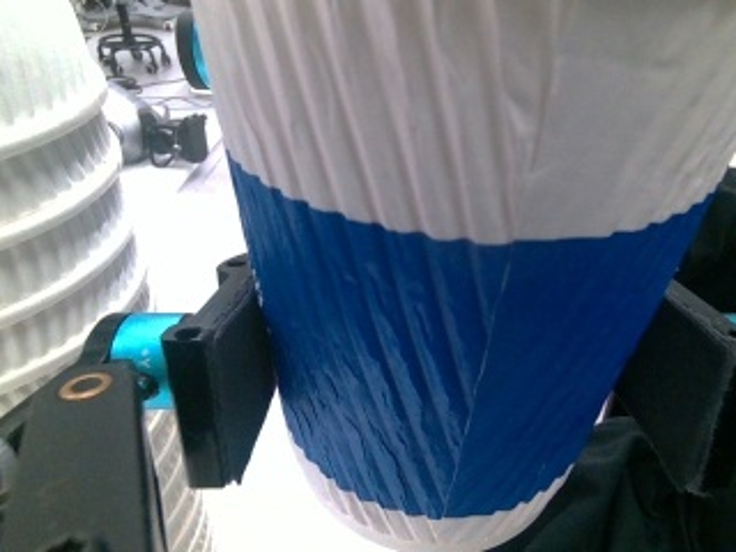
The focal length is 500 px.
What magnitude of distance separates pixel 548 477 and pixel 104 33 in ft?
12.476

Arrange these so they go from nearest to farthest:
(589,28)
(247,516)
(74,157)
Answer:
(589,28), (74,157), (247,516)

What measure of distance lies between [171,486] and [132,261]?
8.1 centimetres

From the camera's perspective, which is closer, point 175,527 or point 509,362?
point 509,362

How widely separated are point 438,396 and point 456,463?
0.53 inches

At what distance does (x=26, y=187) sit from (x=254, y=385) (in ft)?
0.172

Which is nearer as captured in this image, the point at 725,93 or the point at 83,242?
the point at 725,93

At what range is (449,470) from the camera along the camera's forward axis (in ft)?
0.238

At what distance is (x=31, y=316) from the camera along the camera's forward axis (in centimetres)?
9.8

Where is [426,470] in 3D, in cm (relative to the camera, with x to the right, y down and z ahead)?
(0.9, 2.9, 7.3)

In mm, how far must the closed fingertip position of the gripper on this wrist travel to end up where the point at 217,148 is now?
2093

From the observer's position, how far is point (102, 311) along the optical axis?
0.374 ft

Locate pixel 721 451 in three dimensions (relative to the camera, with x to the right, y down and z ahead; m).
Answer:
(0.050, 0.025, 0.067)

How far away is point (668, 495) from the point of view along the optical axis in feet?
1.153

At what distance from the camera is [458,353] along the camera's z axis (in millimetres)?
61

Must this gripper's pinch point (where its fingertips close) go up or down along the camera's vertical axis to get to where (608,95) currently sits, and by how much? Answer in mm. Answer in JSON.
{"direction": "up", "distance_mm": 18}

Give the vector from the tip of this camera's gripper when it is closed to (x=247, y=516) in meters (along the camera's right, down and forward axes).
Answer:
(-0.088, 0.142, 0.192)

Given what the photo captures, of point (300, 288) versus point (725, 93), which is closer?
point (725, 93)

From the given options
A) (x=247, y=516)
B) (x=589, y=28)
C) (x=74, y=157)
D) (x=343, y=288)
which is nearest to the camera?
(x=589, y=28)

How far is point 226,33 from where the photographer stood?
53 millimetres

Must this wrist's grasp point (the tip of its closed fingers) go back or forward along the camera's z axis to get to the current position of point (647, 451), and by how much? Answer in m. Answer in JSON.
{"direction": "forward", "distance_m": 0.249}

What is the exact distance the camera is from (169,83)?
271.1cm

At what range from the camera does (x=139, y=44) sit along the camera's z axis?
299.6cm

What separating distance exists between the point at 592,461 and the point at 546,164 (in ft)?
1.201

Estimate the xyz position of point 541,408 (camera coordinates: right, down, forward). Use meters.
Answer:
(0.024, 0.018, 0.068)

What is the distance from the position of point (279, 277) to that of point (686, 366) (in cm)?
6.0

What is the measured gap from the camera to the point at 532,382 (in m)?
0.065
